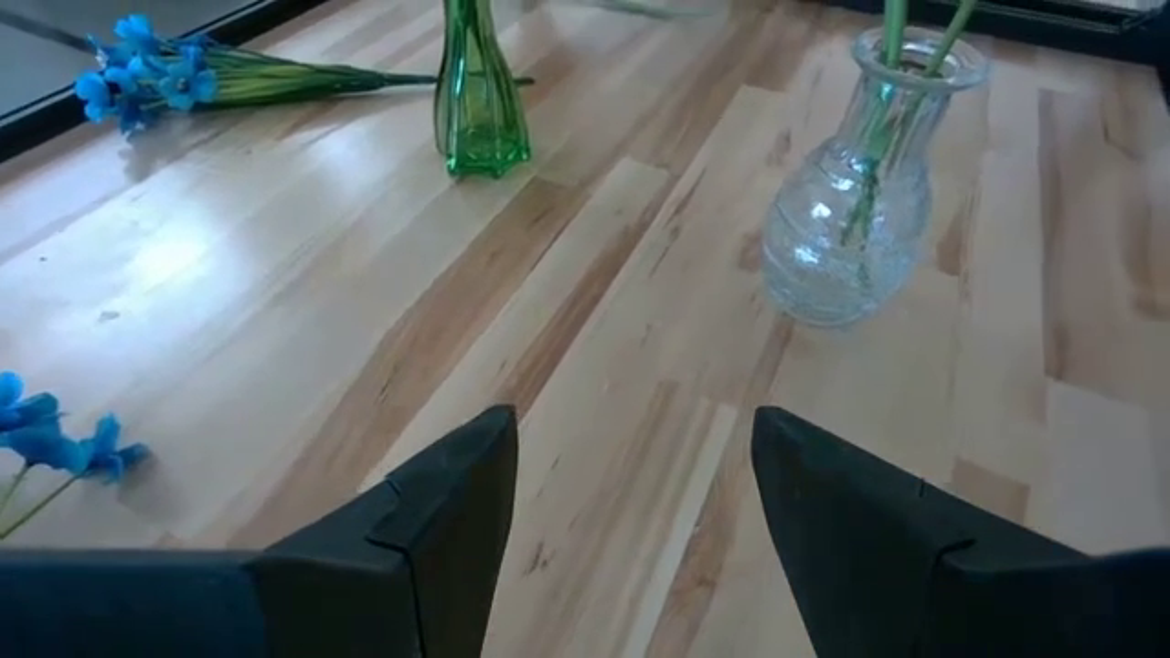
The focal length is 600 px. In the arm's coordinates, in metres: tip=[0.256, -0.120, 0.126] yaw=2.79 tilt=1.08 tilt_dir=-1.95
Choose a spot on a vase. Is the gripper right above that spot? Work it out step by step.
Vase: pixel (847, 220)
Where the gripper would land: (602, 646)
Gap right in the picture: about 0.111 m
Gap up in the picture: about 0.160 m
Picture right, in the arm's axes = (cos(yaw), sin(yaw)) = (cos(2.79), sin(2.79)) = (-0.939, 0.344)
Picture up, in the arm's axes = (-sin(yaw), cos(yaw)) = (-0.344, -0.939)
Move = gap right * picture right + gap up * picture up = 0.111 * (-0.939, 0.344) + 0.160 * (-0.344, -0.939) = (-0.159, -0.112) m
New position = tip + move = (0.256, -0.120) + (-0.159, -0.112) = (0.097, -0.232) m
Distance to move = sqrt((-0.159)^2 + (-0.112)^2) = 0.194 m
Lined up (within 0.02 m)? 0.194 >= 0.02, so no
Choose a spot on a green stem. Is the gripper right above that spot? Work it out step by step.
Green stem: pixel (75, 477)
Where the gripper would land: (602, 646)
Gap right in the picture: about -0.222 m
Gap up in the picture: about 0.061 m
Picture right, in the arm's axes = (cos(yaw), sin(yaw)) = (cos(2.79), sin(2.79)) = (-0.939, 0.344)
Picture up, in the arm's axes = (-sin(yaw), cos(yaw)) = (-0.344, -0.939)
Move = gap right * picture right + gap up * picture up = -0.222 * (-0.939, 0.344) + 0.061 * (-0.344, -0.939) = (0.187, -0.134) m
New position = tip + move = (0.256, -0.120) + (0.187, -0.134) = (0.443, -0.254) m
Distance to move = sqrt(0.187^2 + (-0.134)^2) = 0.230 m
Lined up (within 0.02 m)? 0.230 >= 0.02, so no
